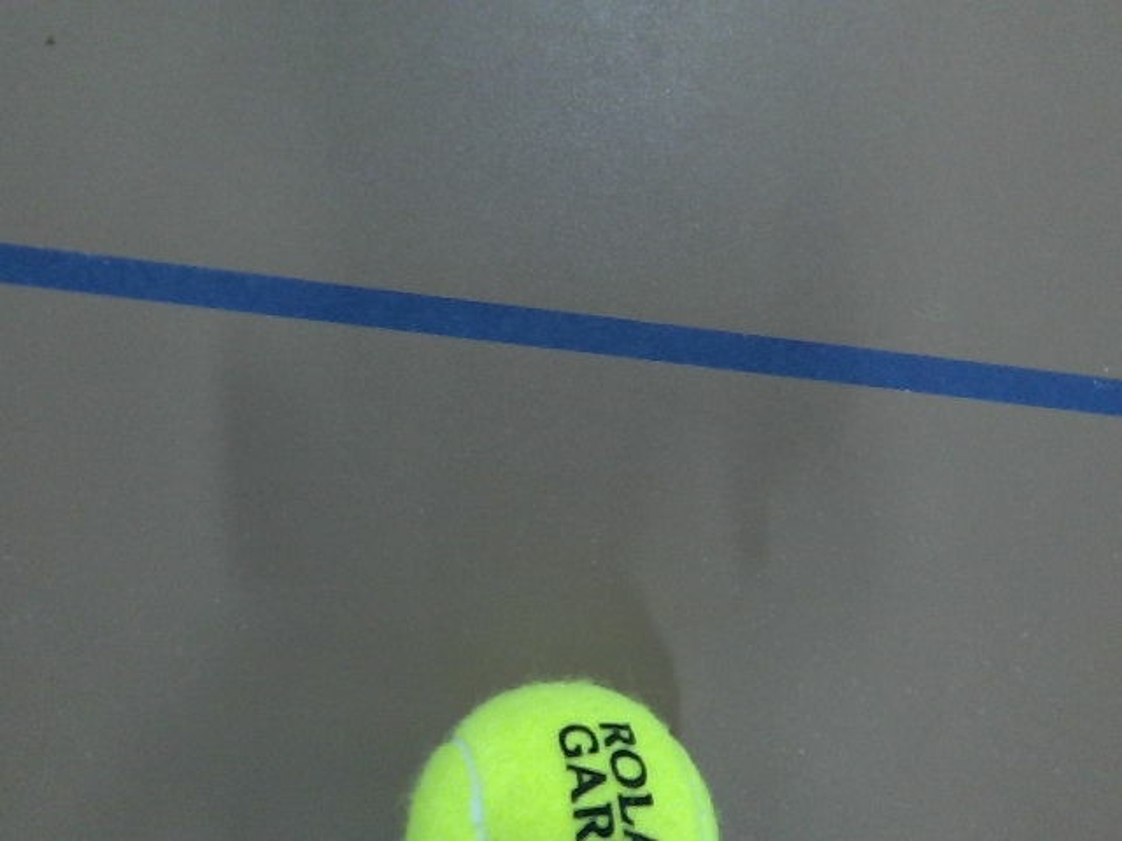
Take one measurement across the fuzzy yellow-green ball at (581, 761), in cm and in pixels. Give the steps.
Real size ≈ 5.7 cm
Endpoints: (428, 761), (691, 761)
Size in pixels = 691 − 428 = 263 px
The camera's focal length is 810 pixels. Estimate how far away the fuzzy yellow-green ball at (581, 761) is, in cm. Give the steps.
Depth = focal length × real size / size in pixels = 810 × 5.7 / 263 = 17.6 cm
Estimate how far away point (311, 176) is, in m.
0.205
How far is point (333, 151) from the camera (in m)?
0.206
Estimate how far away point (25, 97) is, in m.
0.200
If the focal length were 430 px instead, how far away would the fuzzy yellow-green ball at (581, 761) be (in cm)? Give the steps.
Depth = focal length × real size / size in pixels = 430 × 5.7 / 263 = 9.3 cm
